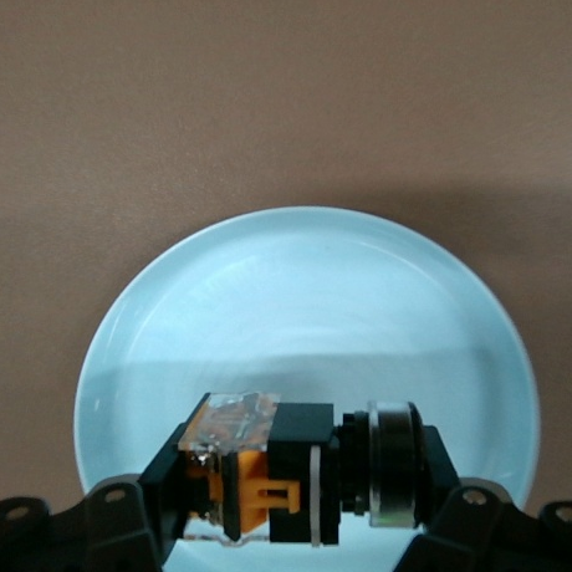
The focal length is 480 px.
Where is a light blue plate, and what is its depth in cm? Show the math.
Location: (304, 304)
Edges: (91, 344), (527, 359)
Size in the image = sqrt((527 - 91)**2 + (359 - 344)**2) = 436 px
Actual size ~ 17.1 cm
Depth = focal length * actual size / size in the image = 480 * 17.1 / 436 = 18.8 cm
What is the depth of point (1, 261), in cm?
19.9
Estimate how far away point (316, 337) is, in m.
0.201
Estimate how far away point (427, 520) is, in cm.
12.8
